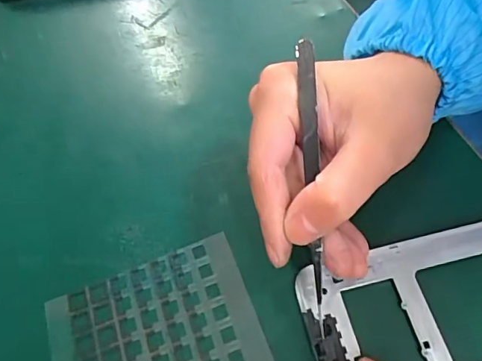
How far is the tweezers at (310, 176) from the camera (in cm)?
21.1
